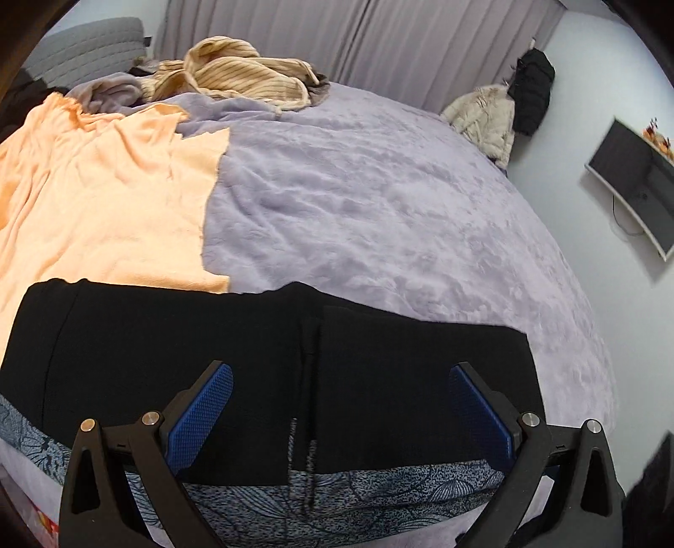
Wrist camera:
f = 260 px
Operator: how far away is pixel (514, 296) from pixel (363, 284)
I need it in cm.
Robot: about 23.9 centimetres
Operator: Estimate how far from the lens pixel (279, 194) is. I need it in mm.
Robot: about 333 millimetres
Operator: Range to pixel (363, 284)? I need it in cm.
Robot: about 26.3 centimetres
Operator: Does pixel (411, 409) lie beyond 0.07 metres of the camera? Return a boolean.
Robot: true
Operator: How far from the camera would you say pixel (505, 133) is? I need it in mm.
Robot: about 1287 millimetres
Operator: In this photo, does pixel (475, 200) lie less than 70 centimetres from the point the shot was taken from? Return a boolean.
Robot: true
